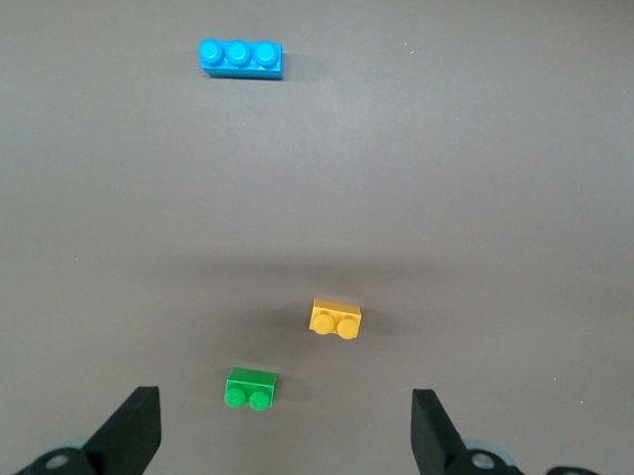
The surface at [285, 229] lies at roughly 56.2cm from the camera.
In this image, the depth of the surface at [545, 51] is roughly 52.9cm.
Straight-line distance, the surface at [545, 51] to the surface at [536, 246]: 24.8cm.
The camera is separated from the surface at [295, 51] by 52.9cm.
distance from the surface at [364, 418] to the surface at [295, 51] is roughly 50.4cm
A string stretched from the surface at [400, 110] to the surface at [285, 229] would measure 21.1cm.
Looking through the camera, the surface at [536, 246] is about 56.5cm away.
